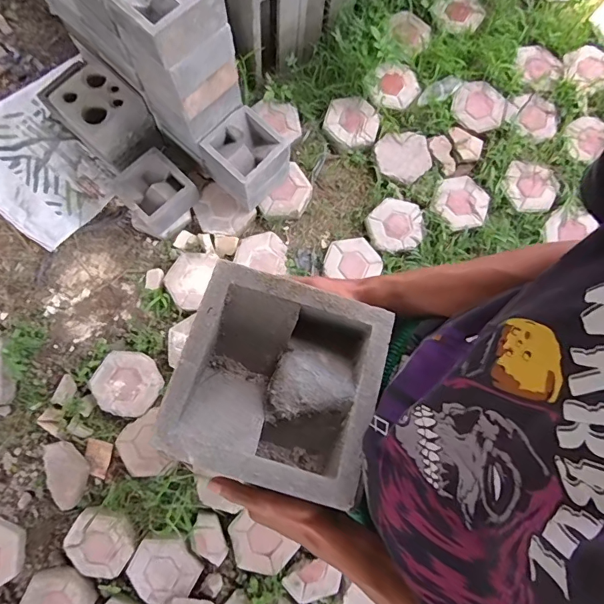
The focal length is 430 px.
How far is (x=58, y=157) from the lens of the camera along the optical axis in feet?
4.873

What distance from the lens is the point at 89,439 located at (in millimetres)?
1335

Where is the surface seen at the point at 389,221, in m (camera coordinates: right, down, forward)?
(0.307, -0.284, 1.518)

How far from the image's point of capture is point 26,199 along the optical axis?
1452mm

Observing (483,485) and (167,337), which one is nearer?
(483,485)

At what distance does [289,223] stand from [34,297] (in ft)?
2.863

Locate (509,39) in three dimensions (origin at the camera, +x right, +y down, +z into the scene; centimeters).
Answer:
(76.6, -97.1, 160.6)

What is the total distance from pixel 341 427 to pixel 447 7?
1.771 metres

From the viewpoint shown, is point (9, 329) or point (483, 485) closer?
point (483, 485)

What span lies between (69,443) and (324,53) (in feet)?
4.960

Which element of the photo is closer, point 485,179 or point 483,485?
point 483,485

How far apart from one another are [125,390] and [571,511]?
1.299 meters

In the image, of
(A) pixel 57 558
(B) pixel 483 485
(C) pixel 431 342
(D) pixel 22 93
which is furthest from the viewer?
(D) pixel 22 93

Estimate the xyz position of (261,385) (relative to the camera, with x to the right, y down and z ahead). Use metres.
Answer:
(-0.045, 0.092, 0.478)

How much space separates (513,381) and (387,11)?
1.663 meters

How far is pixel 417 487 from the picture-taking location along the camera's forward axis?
33.4 cm

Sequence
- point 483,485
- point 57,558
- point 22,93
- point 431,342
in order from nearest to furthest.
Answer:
point 483,485, point 431,342, point 57,558, point 22,93

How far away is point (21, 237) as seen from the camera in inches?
56.79

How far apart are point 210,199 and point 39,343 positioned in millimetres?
712

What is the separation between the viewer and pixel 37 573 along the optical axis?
1.292 m

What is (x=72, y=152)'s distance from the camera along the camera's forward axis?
1508 millimetres

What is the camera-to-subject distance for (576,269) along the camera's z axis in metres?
0.249

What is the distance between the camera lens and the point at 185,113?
115.9cm
